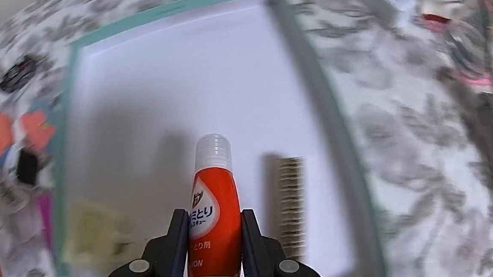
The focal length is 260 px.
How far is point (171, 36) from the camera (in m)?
0.259
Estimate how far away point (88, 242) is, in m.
0.168
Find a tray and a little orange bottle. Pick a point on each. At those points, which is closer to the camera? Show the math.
Tray: pixel (172, 12), depth ≈ 25.0 cm
Little orange bottle: pixel (214, 213), depth ≈ 10.9 cm
Compare the depths: 10.9 < 25.0
Closer: little orange bottle
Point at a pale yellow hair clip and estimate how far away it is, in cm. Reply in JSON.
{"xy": [90, 231], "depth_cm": 17.1}
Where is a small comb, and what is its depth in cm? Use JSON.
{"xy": [286, 196], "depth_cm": 16.0}
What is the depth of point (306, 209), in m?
0.174
